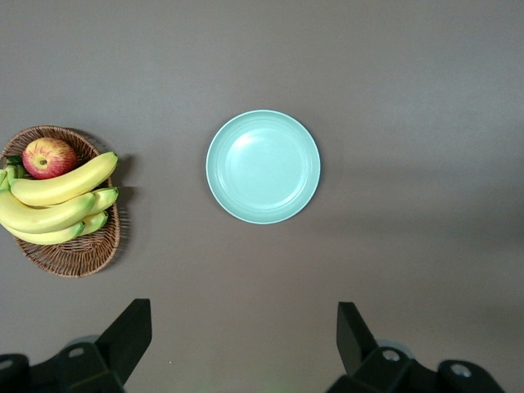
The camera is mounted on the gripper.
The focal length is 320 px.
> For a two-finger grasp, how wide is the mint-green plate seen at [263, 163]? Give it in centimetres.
Approx. 19.8 centimetres
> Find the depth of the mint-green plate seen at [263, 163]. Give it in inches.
Approx. 22.4 inches
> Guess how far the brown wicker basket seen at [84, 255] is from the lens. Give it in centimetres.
Approx. 60.3 centimetres
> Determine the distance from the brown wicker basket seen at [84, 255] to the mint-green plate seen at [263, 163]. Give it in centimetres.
Approx. 38.5 centimetres
